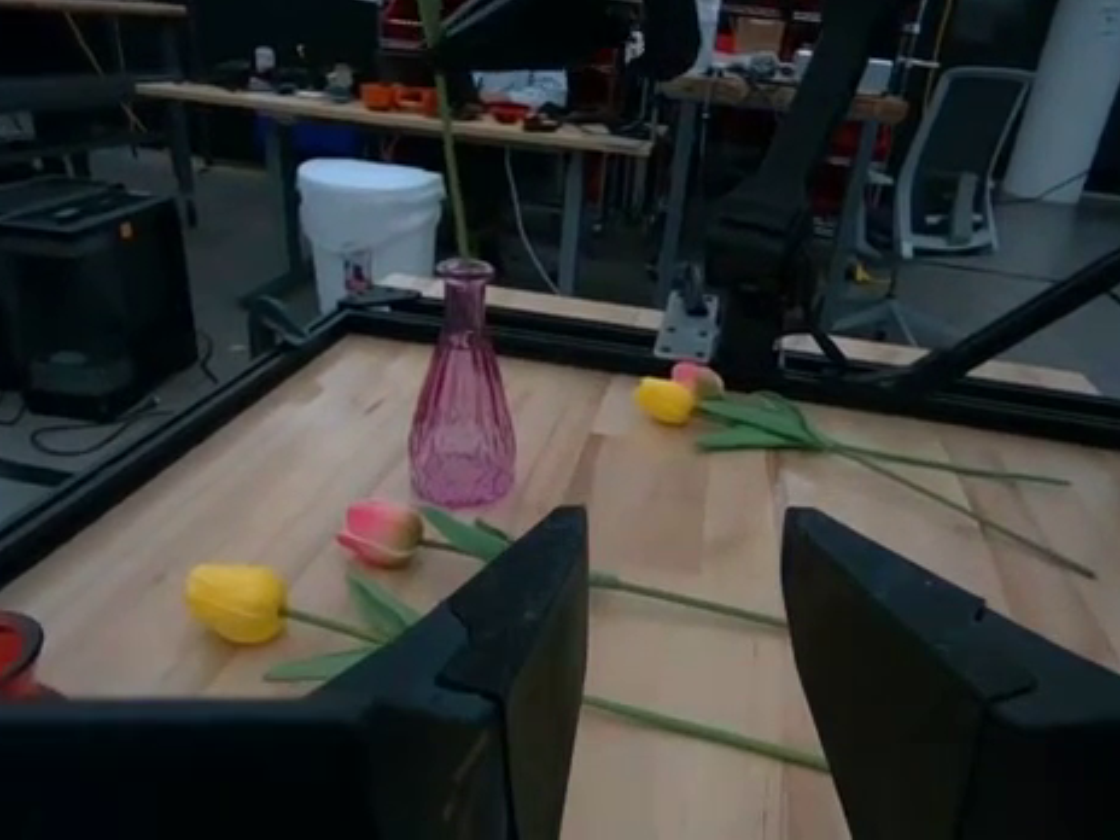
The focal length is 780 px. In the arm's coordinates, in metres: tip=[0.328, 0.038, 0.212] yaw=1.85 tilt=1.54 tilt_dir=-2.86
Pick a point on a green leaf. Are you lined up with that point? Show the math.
Green leaf: at (278, 672)
Where the gripper would land, going straight down: below the picture
Gap right in the picture ≈ -0.147 m
Gap up in the picture ≈ 0.184 m
Picture right, in the arm's axes = (cos(yaw), sin(yaw)) = (cos(1.85), sin(1.85)) = (-0.276, 0.961)
Picture up, in the arm's axes = (-sin(yaw), cos(yaw)) = (-0.961, -0.276)
Move = gap right × picture right + gap up × picture up = -0.147 × (-0.276, 0.961) + 0.184 × (-0.961, -0.276) = (-0.136, -0.192) m
New position = tip + move = (0.328, 0.038) + (-0.136, -0.192) = (0.192, -0.154) m
Distance to move = √((-0.136)² + (-0.192)²) = 0.235 m
Lined up (within 0.02 m)? 0.235 ≥ 0.02, so no
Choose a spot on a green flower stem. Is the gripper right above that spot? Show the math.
Green flower stem: at (665, 722)
Where the gripper would land, going straight down: below the picture
Gap right in the picture ≈ 0.027 m
Gap up in the picture ≈ 0.179 m
Picture right, in the arm's axes = (cos(yaw), sin(yaw)) = (cos(1.85), sin(1.85)) = (-0.276, 0.961)
Picture up, in the arm's axes = (-sin(yaw), cos(yaw)) = (-0.961, -0.276)
Move = gap right × picture right + gap up × picture up = 0.027 × (-0.276, 0.961) + 0.179 × (-0.961, -0.276) = (-0.179, -0.023) m
New position = tip + move = (0.328, 0.038) + (-0.179, -0.023) = (0.149, 0.015) m
Distance to move = √((-0.179)² + (-0.023)²) = 0.180 m
Lined up (within 0.02 m)? 0.180 ≥ 0.02, so no
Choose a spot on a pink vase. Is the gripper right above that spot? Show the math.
Pink vase: at (462, 426)
Where the gripper would land, going straight down: below the picture
Gap right in the picture ≈ -0.099 m
Gap up in the picture ≈ 0.345 m
Picture right, in the arm's axes = (cos(yaw), sin(yaw)) = (cos(1.85), sin(1.85)) = (-0.276, 0.961)
Picture up, in the arm's axes = (-sin(yaw), cos(yaw)) = (-0.961, -0.276)
Move = gap right × picture right + gap up × picture up = -0.099 × (-0.276, 0.961) + 0.345 × (-0.961, -0.276) = (-0.304, -0.190) m
New position = tip + move = (0.328, 0.038) + (-0.304, -0.190) = (0.024, -0.152) m
Distance to move = √((-0.304)² + (-0.190)²) = 0.358 m
Lined up (within 0.02 m)? 0.358 ≥ 0.02, so no
